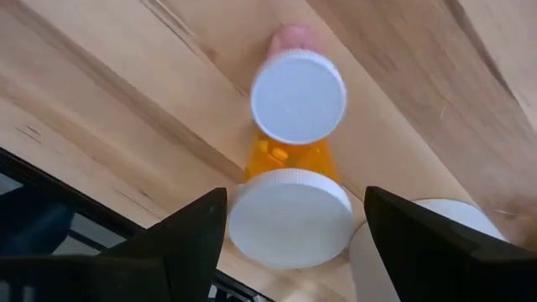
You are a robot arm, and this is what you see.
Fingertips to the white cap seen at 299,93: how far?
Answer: 5.0 centimeters.
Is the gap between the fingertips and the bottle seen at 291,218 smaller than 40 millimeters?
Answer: Yes.
